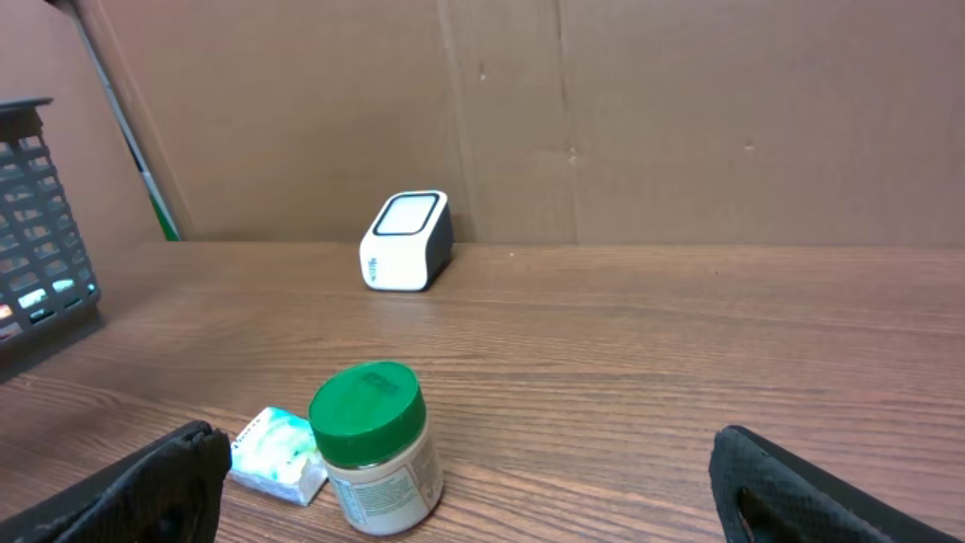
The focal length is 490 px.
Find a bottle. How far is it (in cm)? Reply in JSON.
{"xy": [367, 409], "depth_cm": 27.3}
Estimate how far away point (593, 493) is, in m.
0.298
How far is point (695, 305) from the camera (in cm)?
46.9
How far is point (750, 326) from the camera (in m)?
0.425
